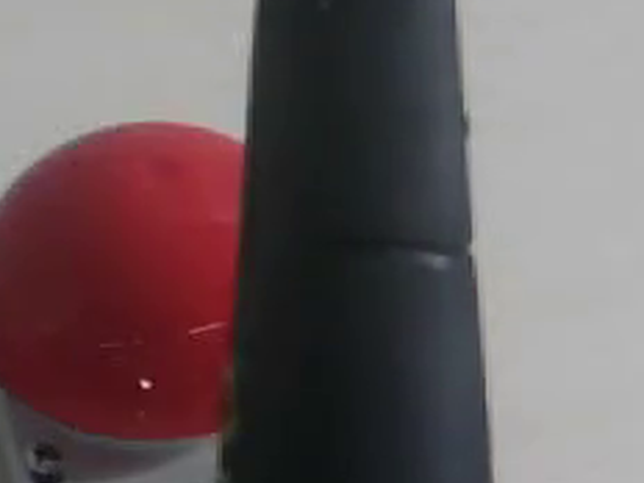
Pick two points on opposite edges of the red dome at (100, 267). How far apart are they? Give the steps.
Physical size ~ 7.2 cm
Opposite edges: (90, 434), (110, 129)
Size in pixels = sqrt((110 - 90)**2 + (434 - 129)**2) = 306 px
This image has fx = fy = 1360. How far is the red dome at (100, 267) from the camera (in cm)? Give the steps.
Distance = focal length * physical size / size in pixels = 1360 * 7.2 / 306 = 32.0 cm
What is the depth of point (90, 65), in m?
0.443
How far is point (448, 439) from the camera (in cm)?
9.5
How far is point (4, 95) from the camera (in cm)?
42.7
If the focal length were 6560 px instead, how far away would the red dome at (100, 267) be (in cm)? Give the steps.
Distance = focal length * physical size / size in pixels = 6560 * 7.2 / 306 = 154.4 cm
